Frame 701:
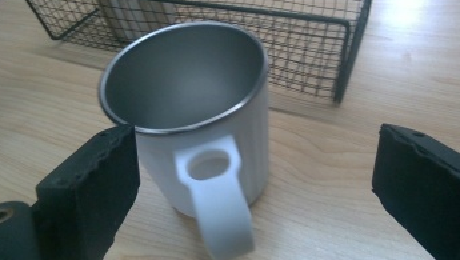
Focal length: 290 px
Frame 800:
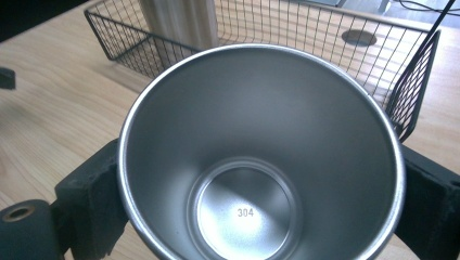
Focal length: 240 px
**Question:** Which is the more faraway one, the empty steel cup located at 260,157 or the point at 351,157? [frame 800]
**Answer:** The empty steel cup located at 260,157

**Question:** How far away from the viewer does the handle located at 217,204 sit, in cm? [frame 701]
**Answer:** Roughly 11.2 centimeters

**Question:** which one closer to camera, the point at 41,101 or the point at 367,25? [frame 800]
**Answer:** The point at 41,101

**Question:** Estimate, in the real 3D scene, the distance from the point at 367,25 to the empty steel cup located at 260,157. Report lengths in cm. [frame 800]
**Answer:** Roughly 38.4 centimeters

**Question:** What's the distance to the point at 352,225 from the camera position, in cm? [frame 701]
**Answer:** Roughly 18.6 centimeters

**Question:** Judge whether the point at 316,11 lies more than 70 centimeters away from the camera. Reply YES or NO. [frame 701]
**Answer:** NO

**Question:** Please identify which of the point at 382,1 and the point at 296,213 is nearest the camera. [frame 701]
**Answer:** The point at 296,213

